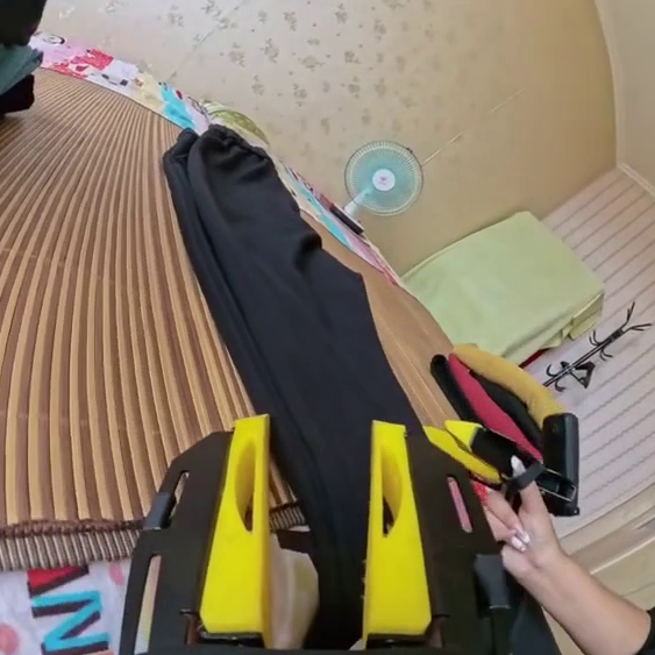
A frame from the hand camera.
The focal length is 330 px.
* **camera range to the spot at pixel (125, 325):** 18 centimeters
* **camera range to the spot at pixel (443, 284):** 250 centimeters
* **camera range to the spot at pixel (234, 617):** 5 centimeters
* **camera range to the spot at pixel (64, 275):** 17 centimeters
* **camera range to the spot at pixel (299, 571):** 15 centimeters
